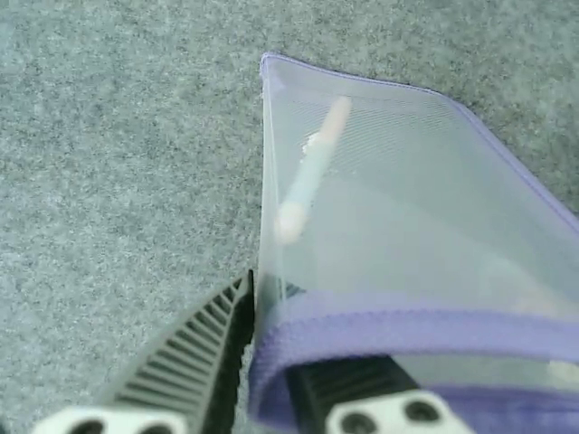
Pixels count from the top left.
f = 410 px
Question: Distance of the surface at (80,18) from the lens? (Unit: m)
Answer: 0.256

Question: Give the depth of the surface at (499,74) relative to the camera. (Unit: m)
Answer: 0.274

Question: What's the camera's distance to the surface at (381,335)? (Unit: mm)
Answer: 86

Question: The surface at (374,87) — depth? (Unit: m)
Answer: 0.266

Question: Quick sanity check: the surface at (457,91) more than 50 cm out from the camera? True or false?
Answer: False.

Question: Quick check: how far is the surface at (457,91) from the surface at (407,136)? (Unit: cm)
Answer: 5.8

